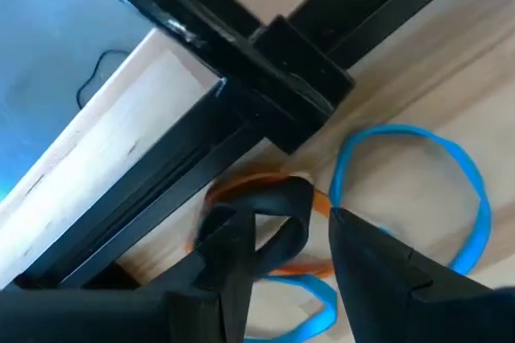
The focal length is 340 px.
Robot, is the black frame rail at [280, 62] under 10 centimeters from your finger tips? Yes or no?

yes

